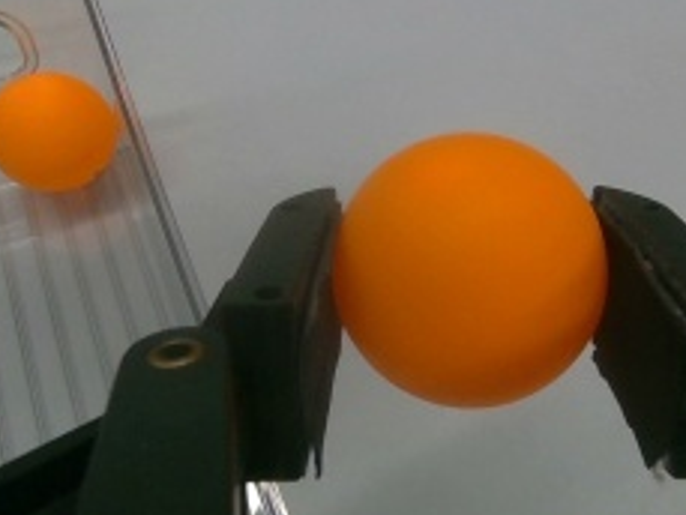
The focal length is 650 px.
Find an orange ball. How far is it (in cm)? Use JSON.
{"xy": [49, 121], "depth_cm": 20.3}
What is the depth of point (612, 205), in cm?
8.2
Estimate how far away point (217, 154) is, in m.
0.249
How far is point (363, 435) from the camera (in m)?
0.198
